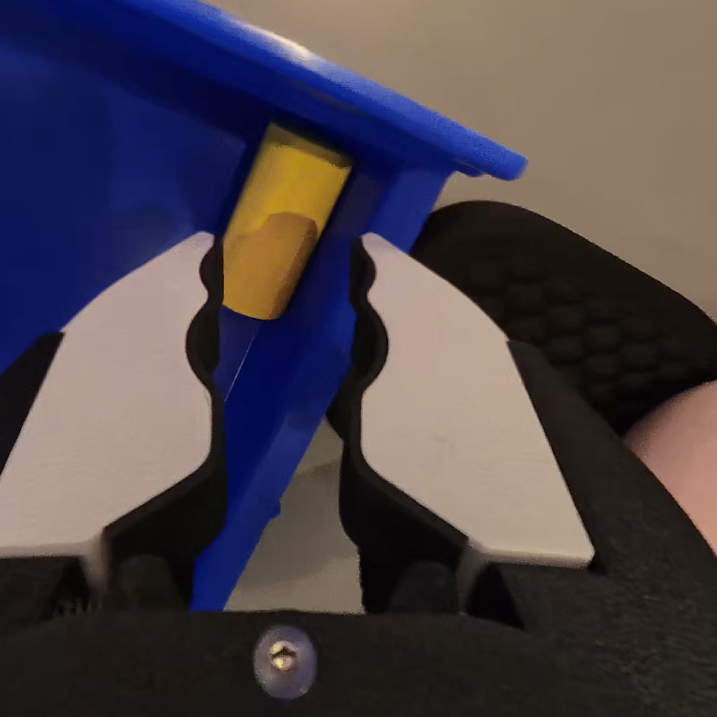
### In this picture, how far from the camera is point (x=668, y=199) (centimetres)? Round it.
24 cm

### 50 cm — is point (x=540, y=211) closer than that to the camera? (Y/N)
Y

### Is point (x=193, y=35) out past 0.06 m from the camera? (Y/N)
Y

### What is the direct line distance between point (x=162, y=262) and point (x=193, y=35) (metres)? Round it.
0.04 m

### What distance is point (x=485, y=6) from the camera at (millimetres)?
178 mm

